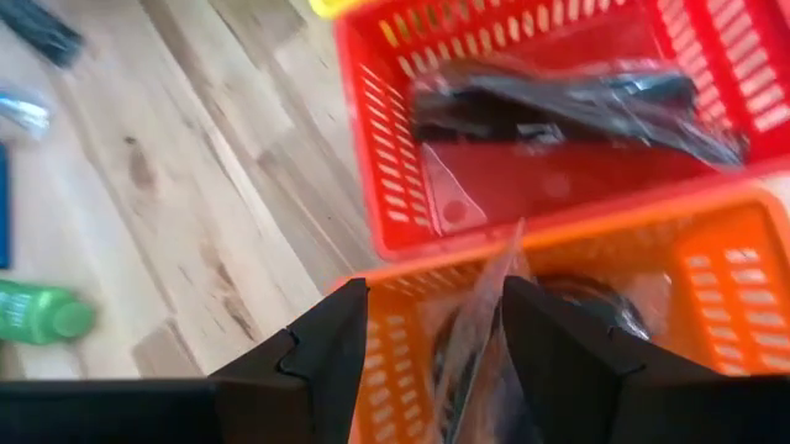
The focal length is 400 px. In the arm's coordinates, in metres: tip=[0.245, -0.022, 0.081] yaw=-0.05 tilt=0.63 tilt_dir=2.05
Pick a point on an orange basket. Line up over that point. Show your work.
Orange basket: at (691, 284)
Where the gripper would land: (490, 292)
Offset right in the picture ≈ 0.082 m
Offset up in the picture ≈ 0.003 m
Picture right, in the arm's axes = (cos(yaw), sin(yaw)) = (cos(-0.05), sin(-0.05)) = (0.999, -0.050)
Picture up, in the arm's axes = (-sin(yaw), cos(yaw)) = (0.050, 0.999)
Move = offset right · picture right + offset up · picture up = 0.082 · (0.999, -0.050) + 0.003 · (0.050, 0.999) = (0.082, -0.001) m
Goal = tip + move = (0.245, -0.022) + (0.082, -0.001) = (0.327, -0.023) m
Distance to move = √(0.082² + (-0.001)²) = 0.082 m
Lined up to begin with (within 0.02 m)? 0.082 ≥ 0.02, so no
